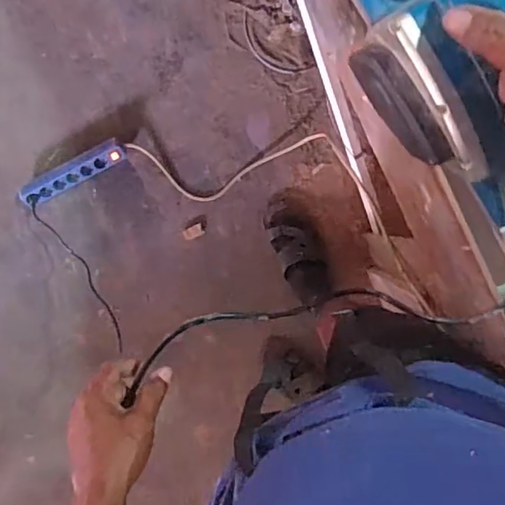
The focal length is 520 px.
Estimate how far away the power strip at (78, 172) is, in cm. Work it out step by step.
Edges: (19, 200), (122, 147)
Actual size ~ 30.2 cm
Size in pixels = sqrt((122 - 19)**2 + (200 - 147)**2) = 116 px
Depth = focal length * actual size / size in pixels = 520 * 30.2 / 116 = 135.4 cm
